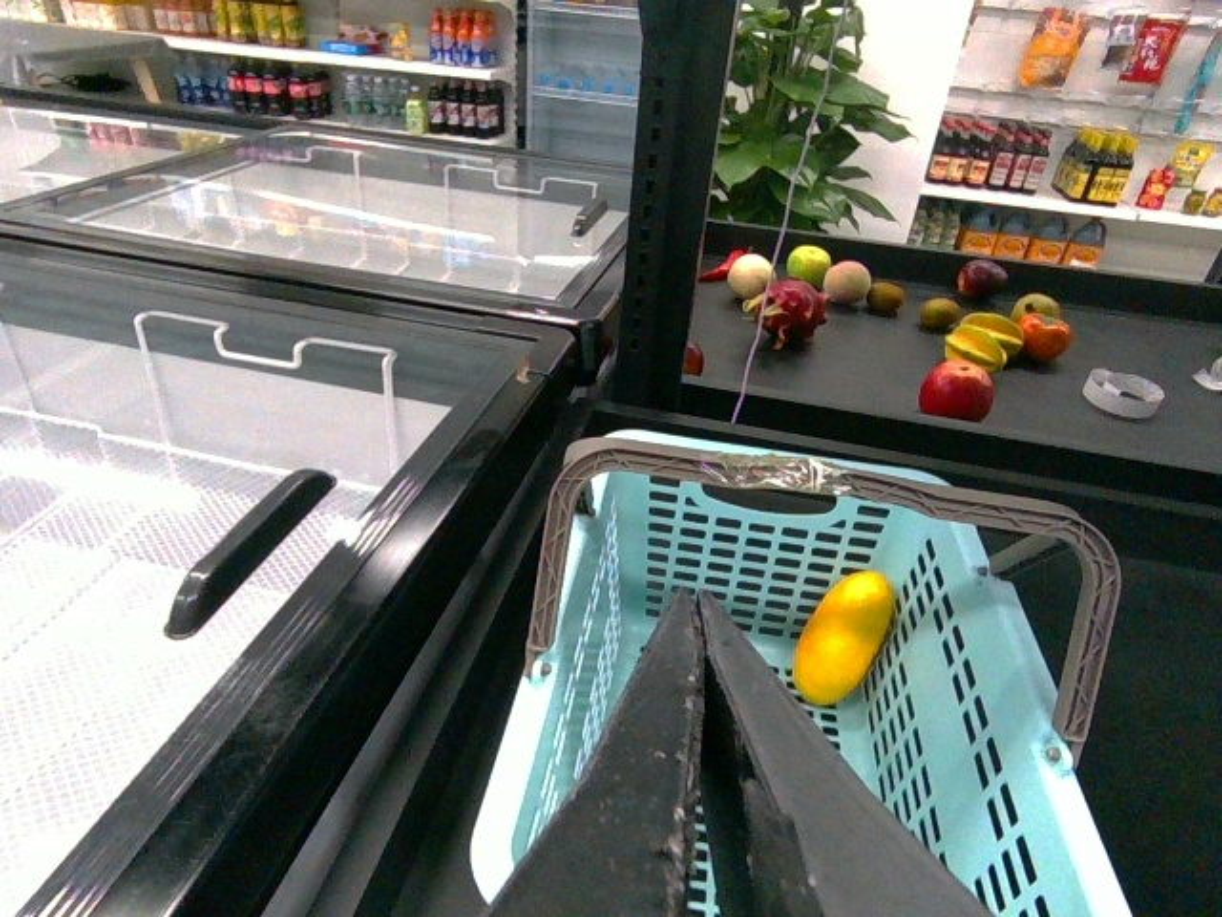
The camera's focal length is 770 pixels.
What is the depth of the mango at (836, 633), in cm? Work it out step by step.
True size ≈ 5.8 cm
Opposite edges: (810, 619), (875, 655)
Size in pixels = √((875 − 810)² + (655 − 619)²) = 74 px
Distance from the camera = focal length × true size ÷ size in pixels = 770 × 5.8 ÷ 74 = 60.4 cm
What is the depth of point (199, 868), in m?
0.348
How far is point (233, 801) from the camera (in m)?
0.377
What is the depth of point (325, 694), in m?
0.441
